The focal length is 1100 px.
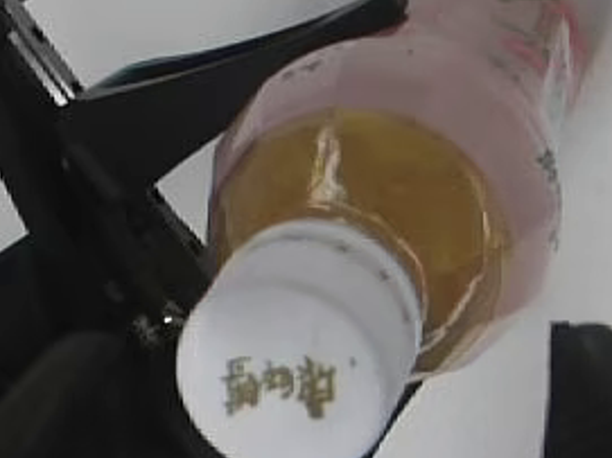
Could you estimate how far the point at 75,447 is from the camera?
100 millimetres

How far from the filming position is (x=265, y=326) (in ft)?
0.476

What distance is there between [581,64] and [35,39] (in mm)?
158

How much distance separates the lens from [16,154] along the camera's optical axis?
0.779ft

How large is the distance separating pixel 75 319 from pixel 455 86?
96 mm

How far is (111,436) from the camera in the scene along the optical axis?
11.3 cm

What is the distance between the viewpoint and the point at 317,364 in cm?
14.4

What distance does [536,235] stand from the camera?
0.190 m

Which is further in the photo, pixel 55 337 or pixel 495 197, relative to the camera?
pixel 55 337

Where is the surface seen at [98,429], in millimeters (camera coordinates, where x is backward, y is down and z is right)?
(-107, 19, -20)

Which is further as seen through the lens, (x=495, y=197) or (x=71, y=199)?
(x=71, y=199)

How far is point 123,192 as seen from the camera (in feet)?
0.778

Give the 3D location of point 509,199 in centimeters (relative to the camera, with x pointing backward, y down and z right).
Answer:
(-18.3, -0.5, 3.4)

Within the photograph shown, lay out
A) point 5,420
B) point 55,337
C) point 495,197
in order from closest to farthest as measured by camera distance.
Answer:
point 5,420
point 495,197
point 55,337

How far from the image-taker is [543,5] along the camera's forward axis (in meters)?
0.277

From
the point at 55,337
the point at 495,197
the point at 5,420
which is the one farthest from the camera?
the point at 55,337

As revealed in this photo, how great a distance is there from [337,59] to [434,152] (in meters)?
0.028

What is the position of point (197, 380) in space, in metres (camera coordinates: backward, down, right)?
(-0.149, 0.020, -0.014)

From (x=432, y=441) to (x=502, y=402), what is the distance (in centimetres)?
3.2

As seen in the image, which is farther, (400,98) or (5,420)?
(400,98)

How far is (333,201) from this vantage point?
170 millimetres

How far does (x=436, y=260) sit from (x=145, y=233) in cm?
9.0

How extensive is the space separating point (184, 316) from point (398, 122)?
0.079 metres
